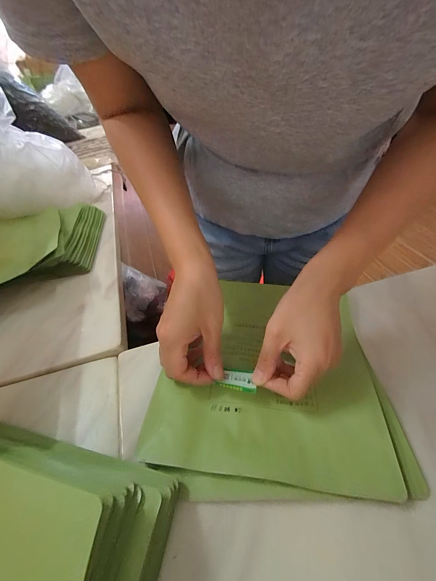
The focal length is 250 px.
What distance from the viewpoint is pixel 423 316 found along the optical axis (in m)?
0.348

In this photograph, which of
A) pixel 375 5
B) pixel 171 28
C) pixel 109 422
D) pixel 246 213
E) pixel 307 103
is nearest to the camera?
pixel 375 5

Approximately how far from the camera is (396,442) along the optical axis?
23.0 cm

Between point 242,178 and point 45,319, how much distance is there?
1.112 feet

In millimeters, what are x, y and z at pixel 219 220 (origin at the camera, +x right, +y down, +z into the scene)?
(2, -109, 390)

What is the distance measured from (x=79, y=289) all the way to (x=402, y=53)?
444 mm

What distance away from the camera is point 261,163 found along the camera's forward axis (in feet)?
0.871

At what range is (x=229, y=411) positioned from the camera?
0.828 feet

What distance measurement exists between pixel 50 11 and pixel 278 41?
6.97 inches

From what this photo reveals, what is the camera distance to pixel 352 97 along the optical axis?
176 millimetres

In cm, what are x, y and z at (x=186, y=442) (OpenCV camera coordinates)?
(-2.8, 13.6, 22.7)

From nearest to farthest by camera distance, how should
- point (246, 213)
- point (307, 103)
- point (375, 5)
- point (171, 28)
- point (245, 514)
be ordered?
point (375, 5), point (171, 28), point (307, 103), point (245, 514), point (246, 213)

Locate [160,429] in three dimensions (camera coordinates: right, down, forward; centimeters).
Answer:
(-5.4, 12.9, 23.5)

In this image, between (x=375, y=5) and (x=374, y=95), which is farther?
(x=374, y=95)

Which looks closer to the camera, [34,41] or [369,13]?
[369,13]

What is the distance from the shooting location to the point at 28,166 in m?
0.476

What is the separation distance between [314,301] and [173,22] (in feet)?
0.725

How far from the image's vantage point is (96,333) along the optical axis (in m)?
0.340

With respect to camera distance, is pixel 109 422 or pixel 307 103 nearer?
pixel 307 103

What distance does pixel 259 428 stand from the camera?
9.42 inches

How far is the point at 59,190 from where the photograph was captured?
0.554 m

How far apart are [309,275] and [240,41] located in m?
0.181

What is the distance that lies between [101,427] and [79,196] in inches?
21.83
